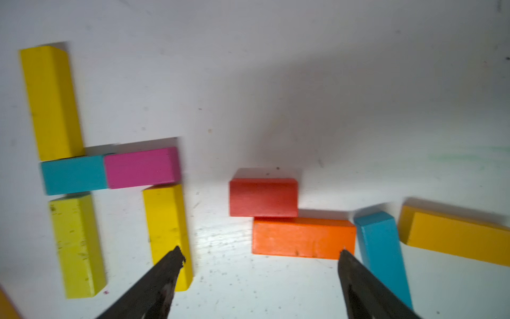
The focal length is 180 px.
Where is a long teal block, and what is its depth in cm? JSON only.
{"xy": [378, 240], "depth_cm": 15.5}
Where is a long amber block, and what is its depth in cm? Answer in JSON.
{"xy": [455, 237], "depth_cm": 15.1}
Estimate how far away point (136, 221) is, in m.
0.18
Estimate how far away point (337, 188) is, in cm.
16.6
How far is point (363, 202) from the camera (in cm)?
16.6
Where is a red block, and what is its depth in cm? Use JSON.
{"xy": [263, 197], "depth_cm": 15.5}
